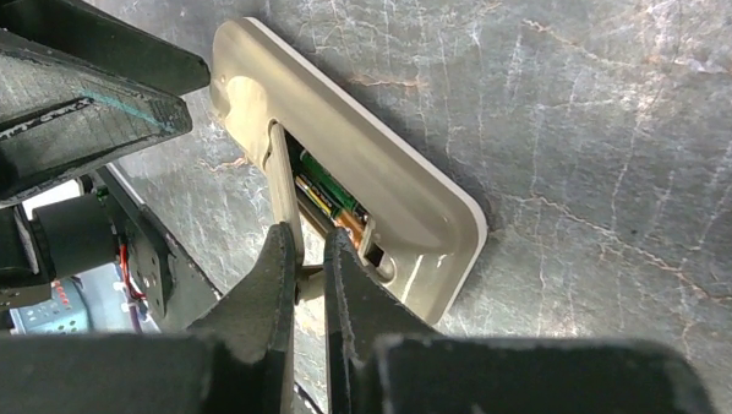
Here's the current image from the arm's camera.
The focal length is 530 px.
Prompt: Looking at this photo, what's the depth of pixel (378, 132)? A rough figure will do. Write numbers in words.
Response: one hundred fifty-five millimetres

Prompt: Please determine how far apart pixel (622, 26) and pixel (334, 245) are. A rough figure will do. Write numbers in words.
Response: seventy-six millimetres

Prompt: Is pixel (34, 97) nearer to the camera than pixel (334, 245), or the other way round?
Response: pixel (334, 245)

